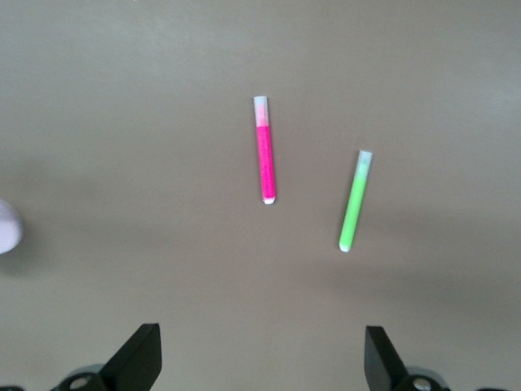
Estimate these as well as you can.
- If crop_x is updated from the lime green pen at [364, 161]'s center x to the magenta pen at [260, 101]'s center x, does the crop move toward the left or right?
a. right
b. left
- b.
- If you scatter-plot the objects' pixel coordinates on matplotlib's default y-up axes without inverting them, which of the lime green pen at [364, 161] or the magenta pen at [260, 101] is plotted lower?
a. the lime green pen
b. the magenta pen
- b.
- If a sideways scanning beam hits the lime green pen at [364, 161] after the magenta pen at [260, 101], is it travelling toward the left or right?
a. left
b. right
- b.
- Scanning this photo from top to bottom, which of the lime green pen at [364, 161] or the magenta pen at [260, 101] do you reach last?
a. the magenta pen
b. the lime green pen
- b.
